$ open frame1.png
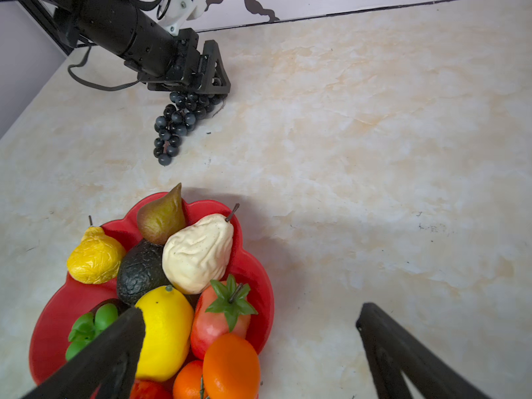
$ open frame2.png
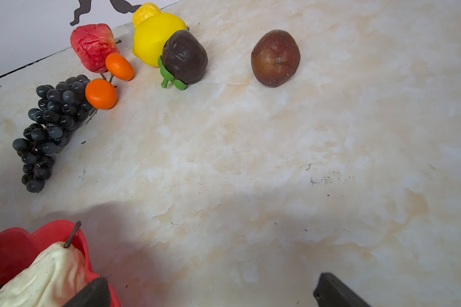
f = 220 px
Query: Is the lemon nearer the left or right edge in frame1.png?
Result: left
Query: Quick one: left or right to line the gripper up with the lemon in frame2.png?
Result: left
